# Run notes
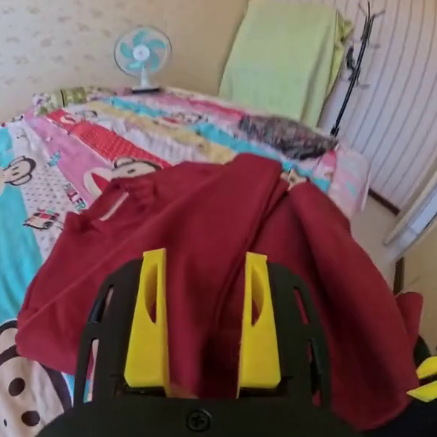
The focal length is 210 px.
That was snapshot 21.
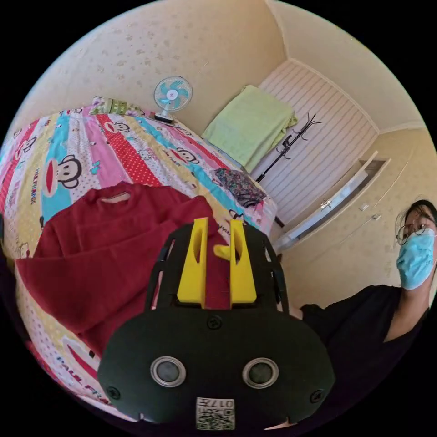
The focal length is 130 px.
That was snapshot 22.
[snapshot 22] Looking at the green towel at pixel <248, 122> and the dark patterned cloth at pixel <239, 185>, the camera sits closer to the dark patterned cloth.
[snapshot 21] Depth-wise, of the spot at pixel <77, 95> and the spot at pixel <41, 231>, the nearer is the spot at pixel <41, 231>.
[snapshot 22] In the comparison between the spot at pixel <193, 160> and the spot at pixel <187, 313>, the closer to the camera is the spot at pixel <187, 313>.
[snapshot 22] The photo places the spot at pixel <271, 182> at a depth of 2.77 m.
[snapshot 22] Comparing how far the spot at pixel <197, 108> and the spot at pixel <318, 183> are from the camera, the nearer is the spot at pixel <197, 108>.
